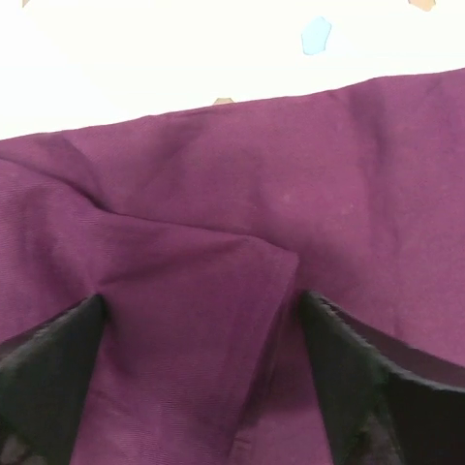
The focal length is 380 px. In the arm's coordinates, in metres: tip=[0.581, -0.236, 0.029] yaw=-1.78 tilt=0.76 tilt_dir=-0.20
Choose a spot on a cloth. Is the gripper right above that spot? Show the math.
Cloth: at (374, 194)
Going straight down, the gripper lands at: (203, 298)
Offset right in the image: about 0.063 m
Offset up in the image: about 0.041 m
Image right, in the arm's axes = (cos(yaw), sin(yaw)) = (cos(-1.78), sin(-1.78)) = (-0.208, -0.978)
Image up, in the arm's axes = (-sin(yaw), cos(yaw)) = (0.978, -0.208)
Move = offset right * image right + offset up * image up = 0.063 * (-0.208, -0.978) + 0.041 * (0.978, -0.208) = (0.027, -0.070) m
Target = tip + move = (0.581, -0.236) + (0.027, -0.070) = (0.608, -0.306) m
Distance to move = sqrt(0.027^2 + (-0.070)^2) = 0.075 m
Lined up (within 0.02 m)? 0.075 >= 0.02, so no
